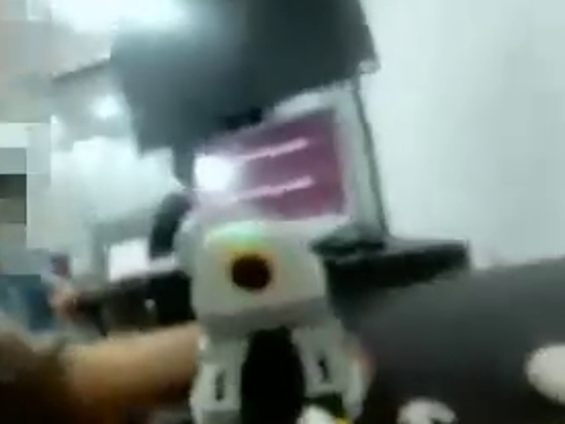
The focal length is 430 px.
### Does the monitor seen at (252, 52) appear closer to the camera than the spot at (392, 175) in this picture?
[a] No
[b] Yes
[b] Yes

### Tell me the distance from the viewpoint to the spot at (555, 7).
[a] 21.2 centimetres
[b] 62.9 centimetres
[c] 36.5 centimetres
[b] 62.9 centimetres

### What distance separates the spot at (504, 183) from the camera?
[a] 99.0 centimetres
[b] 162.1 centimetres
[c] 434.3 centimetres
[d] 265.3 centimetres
[a] 99.0 centimetres

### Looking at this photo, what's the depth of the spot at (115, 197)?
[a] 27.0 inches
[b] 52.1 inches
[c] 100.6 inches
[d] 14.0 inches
[c] 100.6 inches

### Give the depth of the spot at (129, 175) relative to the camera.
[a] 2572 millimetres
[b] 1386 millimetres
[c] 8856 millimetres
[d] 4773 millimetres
[a] 2572 millimetres

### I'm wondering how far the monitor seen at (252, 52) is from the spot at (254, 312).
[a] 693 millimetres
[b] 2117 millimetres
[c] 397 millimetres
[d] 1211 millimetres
[a] 693 millimetres

